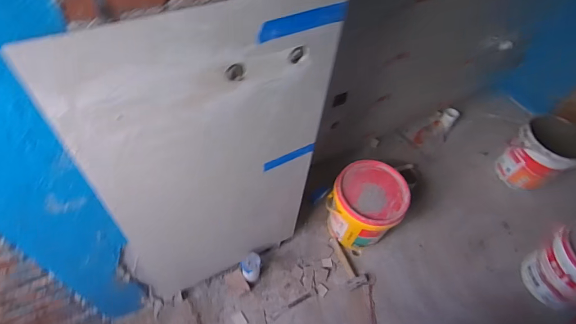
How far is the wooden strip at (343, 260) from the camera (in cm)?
164.9
